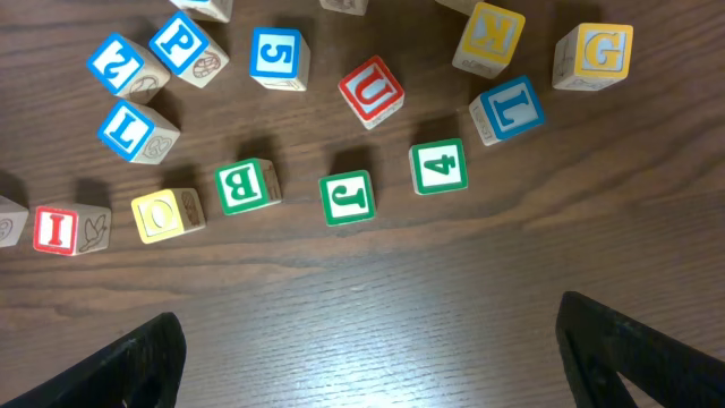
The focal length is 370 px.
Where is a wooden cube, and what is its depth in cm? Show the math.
Position in the image: (494, 27)
Edges: (463, 31), (514, 50)
Span in pixels = sqrt((514 - 463)^2 + (50 - 31)^2) = 54 px
True span: about 3.2 cm
Depth = focal length * true span / span in pixels = 370 * 3.2 / 54 = 21.9 cm
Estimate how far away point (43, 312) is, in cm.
27.6
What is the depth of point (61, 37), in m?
0.27
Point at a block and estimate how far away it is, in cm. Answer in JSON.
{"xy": [593, 56], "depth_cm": 20.9}
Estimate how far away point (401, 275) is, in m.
0.25
